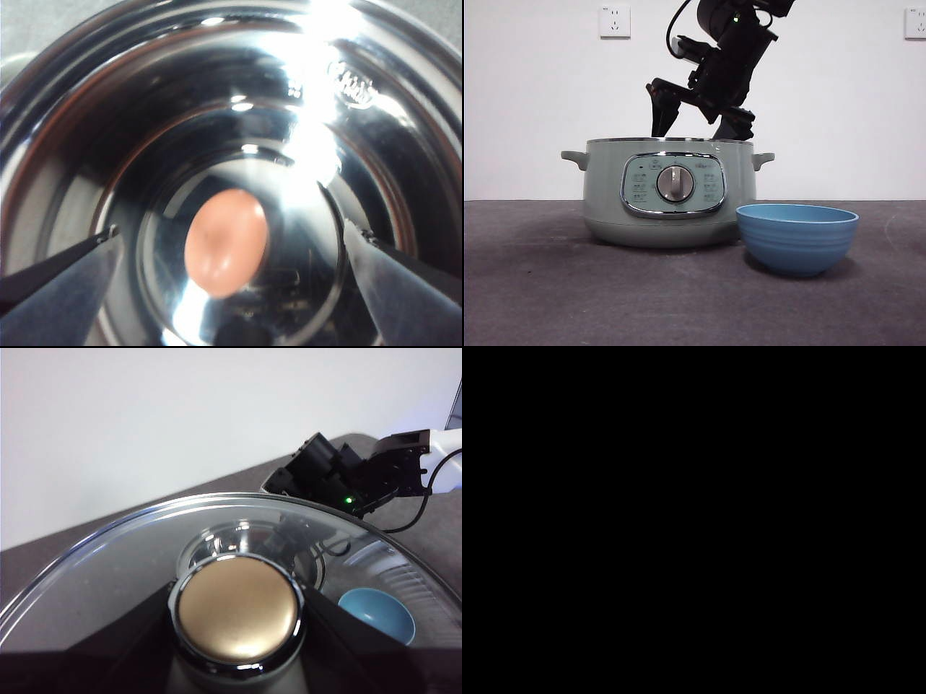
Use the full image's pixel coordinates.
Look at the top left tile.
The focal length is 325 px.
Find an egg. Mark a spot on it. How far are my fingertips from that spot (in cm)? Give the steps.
Where the fingertips would meet: at (236, 234), depth ~ 13.4 cm
Egg: at (225, 243), depth ~ 17.2 cm
Ahead = object depth - fingertip depth = 17.2 - 13.4 = 3.8 cm
Right of the fingertips ~ -0.6 cm
Down from the fingertips ~ 1.2 cm
Total distance = sqrt(ahead**2 + right**2 + down**2) = sqrt(3.8**2 + (-0.6)**2 + 1.2**2) = 4.0 cm
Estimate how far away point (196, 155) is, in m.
0.219
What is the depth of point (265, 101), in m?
0.193
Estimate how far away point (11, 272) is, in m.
0.146
